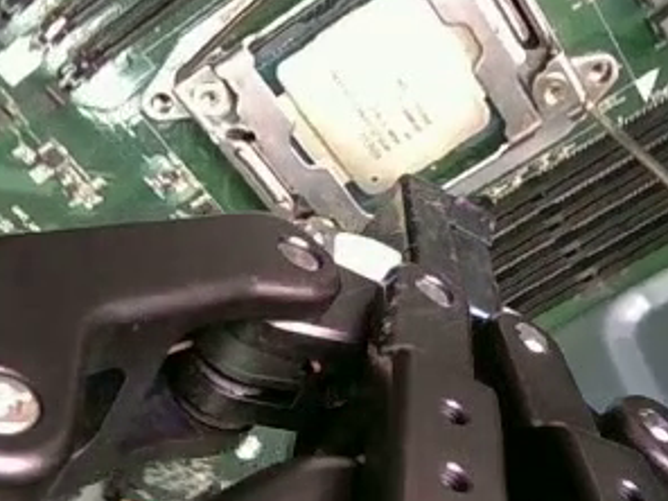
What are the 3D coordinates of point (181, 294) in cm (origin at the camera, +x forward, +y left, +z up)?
(9.7, 1.6, -0.5)

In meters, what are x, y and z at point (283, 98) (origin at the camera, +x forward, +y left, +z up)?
(0.218, 0.012, 0.037)

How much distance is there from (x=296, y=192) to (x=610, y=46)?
0.086 meters

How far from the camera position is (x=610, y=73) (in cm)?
22.2

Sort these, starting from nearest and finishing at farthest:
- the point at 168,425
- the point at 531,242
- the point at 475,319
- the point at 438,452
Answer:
the point at 438,452
the point at 168,425
the point at 475,319
the point at 531,242

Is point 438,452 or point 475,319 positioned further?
point 475,319

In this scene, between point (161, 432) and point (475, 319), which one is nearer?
point (161, 432)

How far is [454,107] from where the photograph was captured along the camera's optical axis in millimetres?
219

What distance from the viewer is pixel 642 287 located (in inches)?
9.97

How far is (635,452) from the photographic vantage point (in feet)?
0.335

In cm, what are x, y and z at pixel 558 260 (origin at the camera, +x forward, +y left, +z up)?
(24.7, -6.3, -0.3)

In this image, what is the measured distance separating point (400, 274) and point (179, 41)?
4.52 inches

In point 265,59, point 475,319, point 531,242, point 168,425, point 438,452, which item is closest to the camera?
point 438,452

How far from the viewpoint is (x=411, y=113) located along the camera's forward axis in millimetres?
219

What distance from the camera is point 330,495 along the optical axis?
8.4cm

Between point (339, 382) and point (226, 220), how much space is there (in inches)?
1.01

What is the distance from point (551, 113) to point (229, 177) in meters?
0.084

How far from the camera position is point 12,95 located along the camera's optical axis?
224mm

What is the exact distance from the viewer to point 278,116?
21.9 centimetres

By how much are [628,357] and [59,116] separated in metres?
0.162

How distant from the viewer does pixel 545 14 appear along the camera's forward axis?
0.214m

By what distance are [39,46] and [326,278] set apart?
4.67 inches
